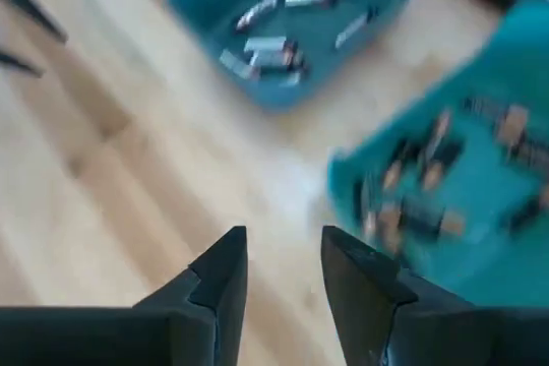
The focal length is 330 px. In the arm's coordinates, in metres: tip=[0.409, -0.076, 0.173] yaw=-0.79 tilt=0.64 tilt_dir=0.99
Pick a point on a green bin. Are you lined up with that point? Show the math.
Green bin: at (476, 193)
Spot straight below the gripper: (295, 264)
Error right in the picture ≈ 0.147 m
Error up in the picture ≈ 0.054 m
Picture right, in the arm's axes = (cos(yaw), sin(yaw)) = (cos(-0.79), sin(-0.79)) = (0.704, -0.710)
Picture up, in the arm's axes = (-sin(yaw), cos(yaw)) = (0.710, 0.704)
Move = error right * picture right + error up * picture up = 0.147 * (0.704, -0.710) + 0.054 * (0.710, 0.704) = (0.142, -0.066) m
Target = tip + move = (0.409, -0.076) + (0.142, -0.066) = (0.551, -0.142) m
Distance to move = sqrt(0.142^2 + (-0.066)^2) = 0.157 m
Lined up (within 0.02 m)? 0.157 >= 0.02, so no
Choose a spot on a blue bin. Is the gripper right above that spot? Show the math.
Blue bin: at (299, 74)
Spot straight below the gripper: (295, 264)
Error right in the picture ≈ 0.011 m
Error up in the picture ≈ 0.167 m
Picture right, in the arm's axes = (cos(yaw), sin(yaw)) = (cos(-0.79), sin(-0.79)) = (0.704, -0.710)
Picture up, in the arm's axes = (-sin(yaw), cos(yaw)) = (0.710, 0.704)
Move = error right * picture right + error up * picture up = 0.011 * (0.704, -0.710) + 0.167 * (0.710, 0.704) = (0.126, 0.110) m
Target = tip + move = (0.409, -0.076) + (0.126, 0.110) = (0.535, 0.034) m
Distance to move = sqrt(0.126^2 + 0.110^2) = 0.167 m
Lined up (within 0.02 m)? 0.167 >= 0.02, so no
